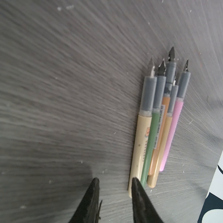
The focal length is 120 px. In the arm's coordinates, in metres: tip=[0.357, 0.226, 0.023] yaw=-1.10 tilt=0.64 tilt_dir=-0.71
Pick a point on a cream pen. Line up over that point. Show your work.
Cream pen: pixel (139, 144)
Going straight down, the gripper lands at: (115, 184)
Offset right in the image ≈ 0.031 m
Offset up in the image ≈ 0.019 m
Image right, in the arm's axes = (cos(yaw), sin(yaw)) = (cos(-1.10), sin(-1.10)) = (0.454, -0.891)
Image up, in the arm's axes = (-sin(yaw), cos(yaw)) = (0.891, 0.454)
Move = offset right * image right + offset up * image up = 0.031 * (0.454, -0.891) + 0.019 * (0.891, 0.454) = (0.031, -0.019) m
New position = tip + move = (0.357, 0.226) + (0.031, -0.019) = (0.388, 0.207) m
Length of the move = sqrt(0.031^2 + (-0.019)^2) = 0.036 m
Lined up before moving (within 0.02 m)? 0.036 >= 0.02, so no
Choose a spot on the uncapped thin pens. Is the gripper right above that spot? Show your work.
Uncapped thin pens: pixel (158, 123)
Going straight down, the gripper lands at: (115, 184)
Offset right in the image ≈ 0.052 m
Offset up in the image ≈ 0.034 m
Image right, in the arm's axes = (cos(yaw), sin(yaw)) = (cos(-1.10), sin(-1.10)) = (0.454, -0.891)
Image up, in the arm's axes = (-sin(yaw), cos(yaw)) = (0.891, 0.454)
Move = offset right * image right + offset up * image up = 0.052 * (0.454, -0.891) + 0.034 * (0.891, 0.454) = (0.054, -0.031) m
New position = tip + move = (0.357, 0.226) + (0.054, -0.031) = (0.411, 0.195) m
Length of the move = sqrt(0.054^2 + (-0.031)^2) = 0.062 m
Lined up (within 0.02 m)? 0.062 >= 0.02, so no
